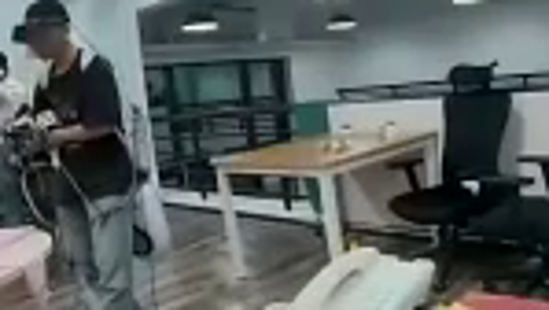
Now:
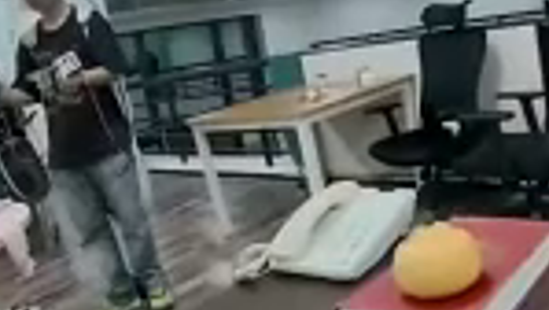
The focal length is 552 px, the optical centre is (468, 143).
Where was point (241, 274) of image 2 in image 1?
out of view
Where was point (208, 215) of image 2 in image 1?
[222, 255]
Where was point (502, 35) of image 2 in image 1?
[527, 99]
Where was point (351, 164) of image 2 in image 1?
[370, 216]
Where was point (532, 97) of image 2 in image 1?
out of view
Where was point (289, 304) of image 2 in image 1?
out of view
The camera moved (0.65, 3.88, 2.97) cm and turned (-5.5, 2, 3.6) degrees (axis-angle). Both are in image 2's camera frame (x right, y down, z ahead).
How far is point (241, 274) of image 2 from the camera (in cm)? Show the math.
Match in image 1: out of view, so can't triangulate
Estimated depth: about 81.7 cm
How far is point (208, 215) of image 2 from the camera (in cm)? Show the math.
Match in image 1: (222, 255)
Lens distortion: too large to triangulate
Estimated depth: about 370.6 cm
